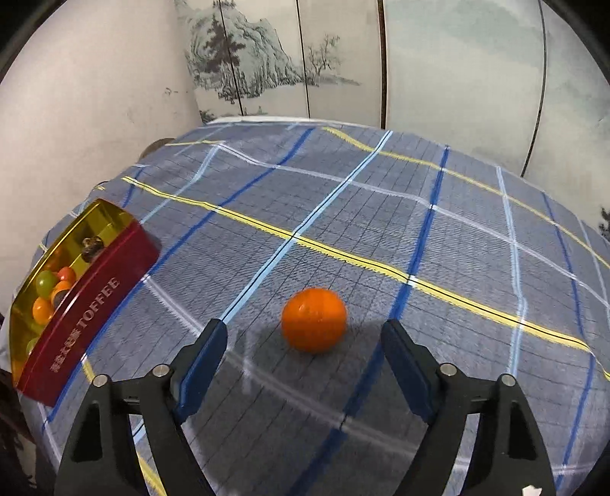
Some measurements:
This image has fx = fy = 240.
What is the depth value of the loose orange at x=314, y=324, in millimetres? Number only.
120
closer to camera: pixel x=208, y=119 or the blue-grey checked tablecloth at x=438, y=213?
blue-grey checked tablecloth at x=438, y=213
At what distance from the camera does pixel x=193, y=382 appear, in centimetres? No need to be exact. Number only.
6
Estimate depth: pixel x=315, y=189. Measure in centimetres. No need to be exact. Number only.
25
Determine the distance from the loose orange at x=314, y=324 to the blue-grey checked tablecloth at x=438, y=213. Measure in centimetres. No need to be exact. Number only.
18
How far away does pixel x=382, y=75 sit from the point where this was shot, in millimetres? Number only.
531
